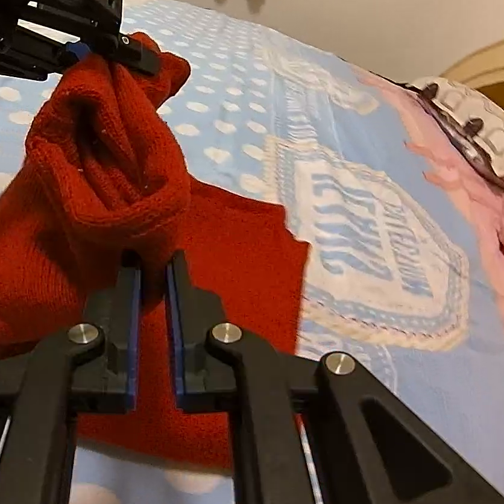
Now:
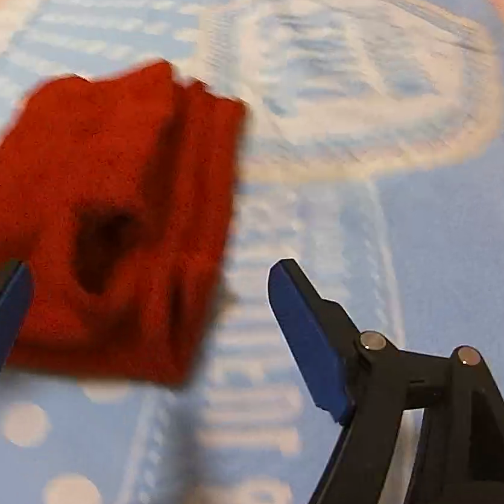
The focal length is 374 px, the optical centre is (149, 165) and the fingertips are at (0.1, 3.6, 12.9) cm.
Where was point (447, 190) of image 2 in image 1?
[430, 371]
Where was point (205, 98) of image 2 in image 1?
[286, 229]
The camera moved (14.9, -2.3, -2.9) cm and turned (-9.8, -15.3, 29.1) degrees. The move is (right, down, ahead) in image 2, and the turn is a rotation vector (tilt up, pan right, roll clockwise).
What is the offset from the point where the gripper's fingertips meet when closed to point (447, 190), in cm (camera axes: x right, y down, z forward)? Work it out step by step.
In image 1: (430, 371)
Lens distortion: too large to triangulate
Depth by eye ≈ 17.8 cm
Right of the camera ≈ 18.6 cm
Down from the camera ≈ 1.6 cm
From the fingertips = (right, down, depth) − fingertips = (18.6, 1.6, 17.8) − (0.1, 3.6, 12.9) = (18.5, -2.0, 4.9) cm
Between the fingers? no
